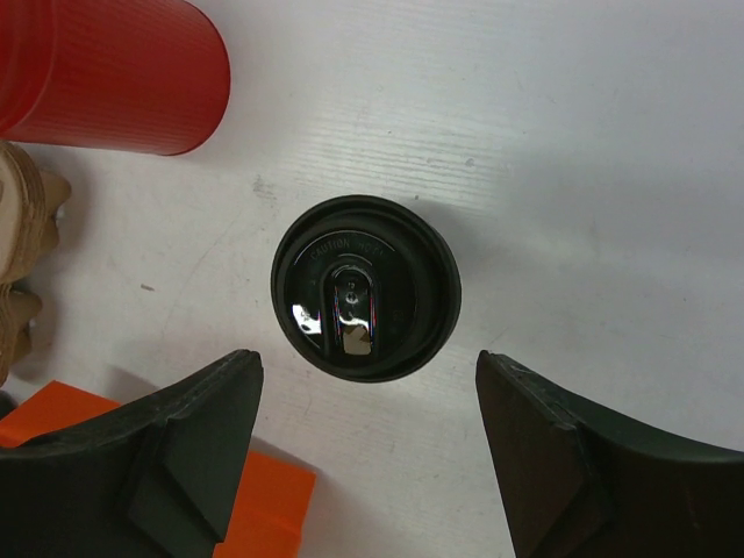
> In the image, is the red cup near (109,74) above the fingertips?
Yes.
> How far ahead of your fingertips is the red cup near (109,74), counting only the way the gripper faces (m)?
Approximately 0.138 meters.
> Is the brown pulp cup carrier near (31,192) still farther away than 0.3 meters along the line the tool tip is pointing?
No.
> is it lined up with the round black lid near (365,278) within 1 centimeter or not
No.
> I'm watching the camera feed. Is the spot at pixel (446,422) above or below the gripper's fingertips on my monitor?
Below.
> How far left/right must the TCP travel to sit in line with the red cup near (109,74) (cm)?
Left 12.5 centimeters.
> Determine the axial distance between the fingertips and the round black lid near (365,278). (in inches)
Approximately 1.9 inches.
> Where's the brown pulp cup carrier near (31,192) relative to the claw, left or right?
Left.
